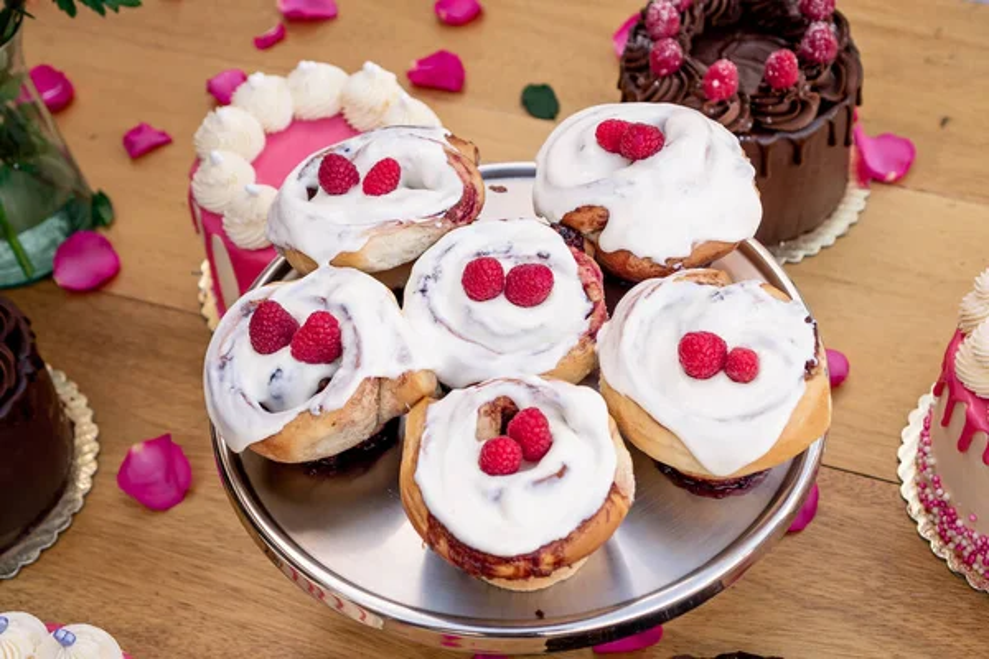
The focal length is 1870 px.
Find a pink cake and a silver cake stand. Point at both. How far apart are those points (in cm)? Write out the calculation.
Pink cake: at (276, 150), depth ≈ 114.6 cm
Silver cake stand: at (473, 613), depth ≈ 84.1 cm
Offset in the image plane ≈ 26.8 cm
Depth offset = 114.6 - 84.1 = 30.5 cm
Total distance = sqrt(offset in the image plane^2 + depth offset^2) = sqrt(26.8^2 + 30.5^2) = 40.6 cm
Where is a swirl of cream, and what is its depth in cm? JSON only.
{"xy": [714, 399], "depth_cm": 83.8}
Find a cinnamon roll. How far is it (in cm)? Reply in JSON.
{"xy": [516, 478], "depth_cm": 81.5}
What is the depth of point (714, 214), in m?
0.908
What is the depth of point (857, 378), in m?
1.151
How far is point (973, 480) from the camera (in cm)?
100.9
